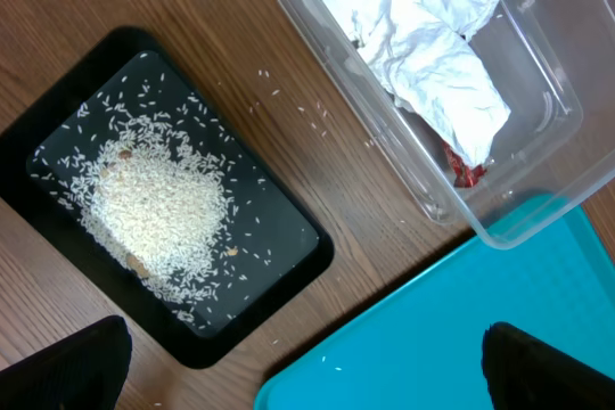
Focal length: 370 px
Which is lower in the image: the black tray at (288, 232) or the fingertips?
the fingertips
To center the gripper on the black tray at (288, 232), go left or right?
left
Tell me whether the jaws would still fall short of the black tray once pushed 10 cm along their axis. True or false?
true
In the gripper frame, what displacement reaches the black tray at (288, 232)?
2.1 cm to the left, 11.6 cm down and 25.2 cm forward
